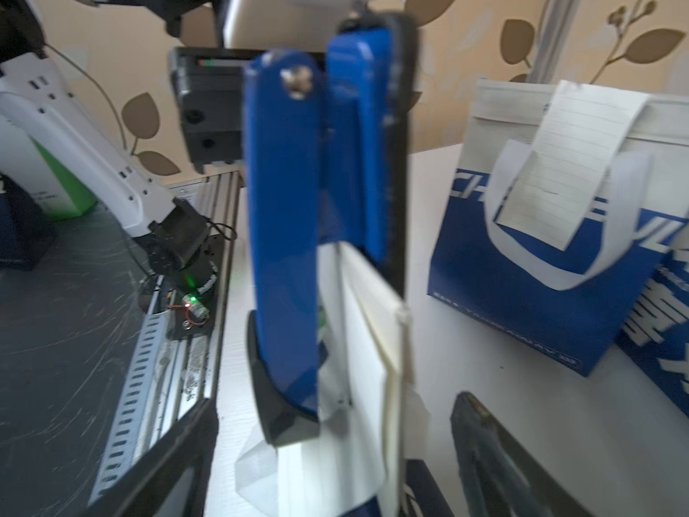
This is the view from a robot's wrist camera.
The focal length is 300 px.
Tell me whether the jaws would still fall short of the receipt seen at (575, 165) once pushed 41 cm along their axis. No.
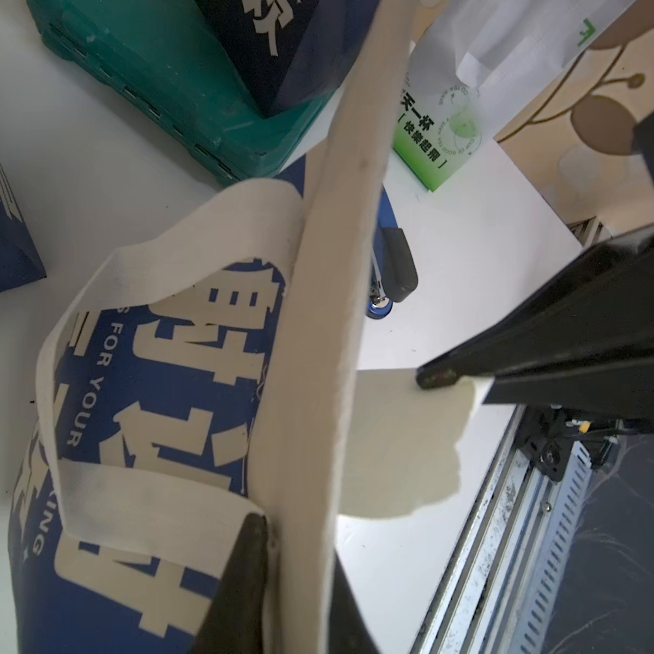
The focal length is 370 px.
Tell me whether the jaws would still fall short of the soft blue-and-white bag seen at (159, 351) once pushed 5 cm along their axis. Yes.
